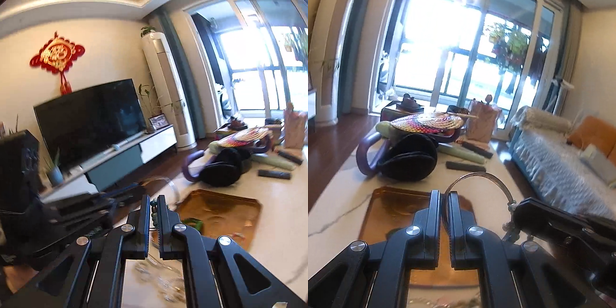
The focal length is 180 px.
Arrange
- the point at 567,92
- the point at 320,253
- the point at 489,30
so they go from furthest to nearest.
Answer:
the point at 567,92, the point at 489,30, the point at 320,253

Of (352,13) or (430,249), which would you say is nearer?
(430,249)

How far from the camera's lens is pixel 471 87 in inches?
87.01

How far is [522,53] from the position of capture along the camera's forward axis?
78.63 inches

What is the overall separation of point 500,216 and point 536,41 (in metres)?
2.37

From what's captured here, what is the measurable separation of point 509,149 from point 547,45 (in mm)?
1661

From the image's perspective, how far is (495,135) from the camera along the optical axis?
2396mm

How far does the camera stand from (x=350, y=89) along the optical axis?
66.33 inches

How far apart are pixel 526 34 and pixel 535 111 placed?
117.3cm

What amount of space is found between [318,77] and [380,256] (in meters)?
1.76

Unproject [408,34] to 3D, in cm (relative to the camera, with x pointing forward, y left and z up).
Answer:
(283.4, 99.5, 235.8)

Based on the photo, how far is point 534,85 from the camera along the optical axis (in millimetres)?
2318

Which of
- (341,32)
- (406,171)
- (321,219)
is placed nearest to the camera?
(321,219)

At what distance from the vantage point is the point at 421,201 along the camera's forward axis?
43.4cm

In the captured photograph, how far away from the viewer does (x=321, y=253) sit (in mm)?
213

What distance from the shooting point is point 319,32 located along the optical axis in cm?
91.0

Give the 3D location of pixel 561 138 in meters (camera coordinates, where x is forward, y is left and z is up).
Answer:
(1.591, -0.997, 0.147)

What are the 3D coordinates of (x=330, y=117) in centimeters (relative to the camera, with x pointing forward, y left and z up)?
(140.4, 130.0, 36.2)

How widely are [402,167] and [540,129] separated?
1554 mm

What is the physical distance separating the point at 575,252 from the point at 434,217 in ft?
0.28

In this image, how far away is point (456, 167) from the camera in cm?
62.4

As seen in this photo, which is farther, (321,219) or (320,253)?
(321,219)

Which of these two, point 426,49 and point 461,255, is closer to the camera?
point 461,255
